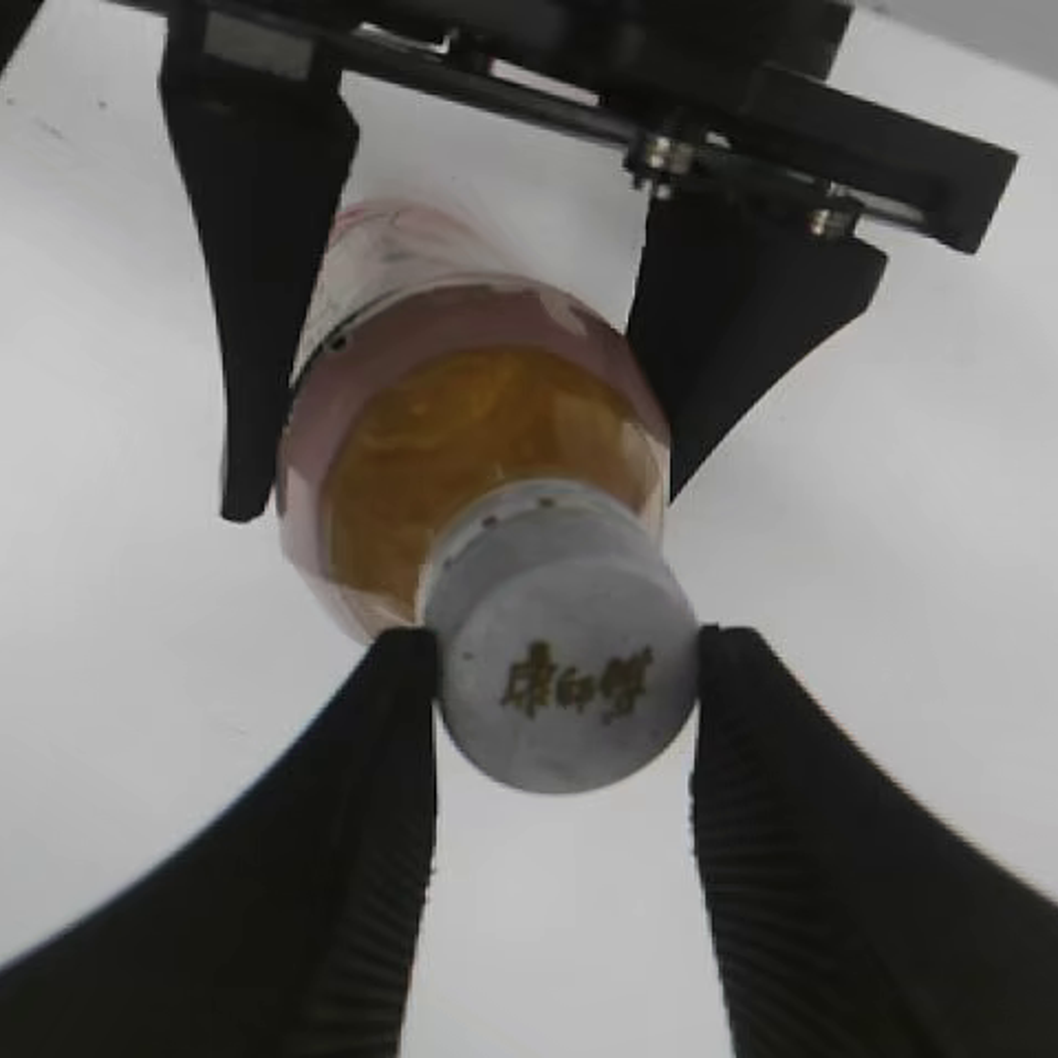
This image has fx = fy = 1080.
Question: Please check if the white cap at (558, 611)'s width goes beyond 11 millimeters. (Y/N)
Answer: Y

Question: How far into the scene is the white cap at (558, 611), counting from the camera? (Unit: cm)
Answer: 10.7 centimeters or so.

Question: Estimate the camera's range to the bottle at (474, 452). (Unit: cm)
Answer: Estimated at 13.6 centimeters.

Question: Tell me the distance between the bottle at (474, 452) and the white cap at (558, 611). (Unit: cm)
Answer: Around 3.5 centimeters, point to point.

